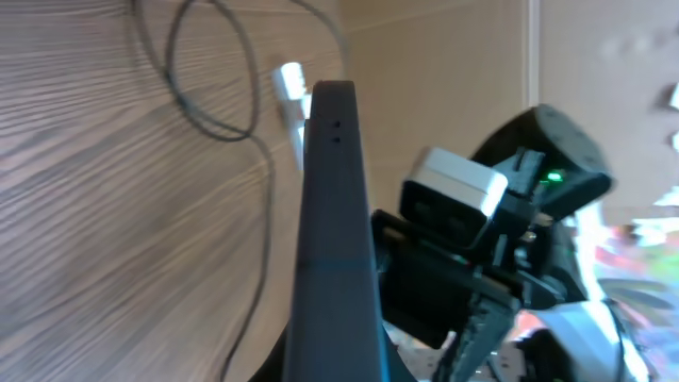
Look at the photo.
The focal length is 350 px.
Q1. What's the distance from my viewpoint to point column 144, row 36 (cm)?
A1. I'd estimate 35.7 cm.

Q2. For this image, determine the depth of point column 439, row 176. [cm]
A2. 16.3 cm.

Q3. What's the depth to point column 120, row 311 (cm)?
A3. Approximately 31.4 cm.

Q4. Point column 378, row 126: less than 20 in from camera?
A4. No.

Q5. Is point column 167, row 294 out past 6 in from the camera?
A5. Yes.

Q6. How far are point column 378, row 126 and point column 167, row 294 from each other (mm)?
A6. Roughly 747 mm in a straight line.

